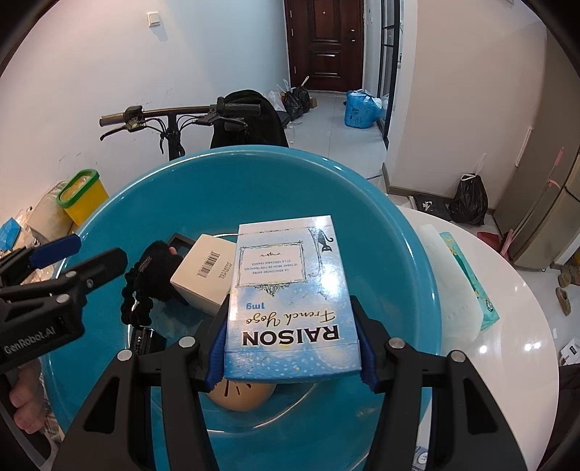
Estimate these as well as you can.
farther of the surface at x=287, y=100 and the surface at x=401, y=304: the surface at x=287, y=100
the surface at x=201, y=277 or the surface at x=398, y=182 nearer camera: the surface at x=201, y=277
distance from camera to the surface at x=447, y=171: 112.7 cm
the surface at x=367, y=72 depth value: 242.7 cm
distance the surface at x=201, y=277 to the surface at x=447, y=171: 153.5 cm
